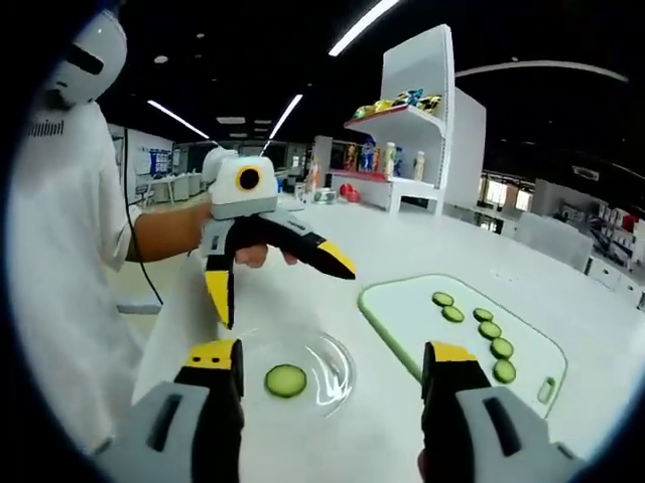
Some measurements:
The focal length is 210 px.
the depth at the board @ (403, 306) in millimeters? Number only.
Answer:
250
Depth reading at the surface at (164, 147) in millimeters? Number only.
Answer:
4500
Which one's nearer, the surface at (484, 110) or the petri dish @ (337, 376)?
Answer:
petri dish @ (337, 376)
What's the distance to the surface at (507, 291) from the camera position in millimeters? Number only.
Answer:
299
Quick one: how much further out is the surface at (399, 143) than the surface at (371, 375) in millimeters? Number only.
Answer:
1083
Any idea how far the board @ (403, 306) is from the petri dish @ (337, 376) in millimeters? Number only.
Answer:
133
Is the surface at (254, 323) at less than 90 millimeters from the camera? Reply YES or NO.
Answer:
NO
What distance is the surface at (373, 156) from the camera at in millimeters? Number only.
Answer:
1130
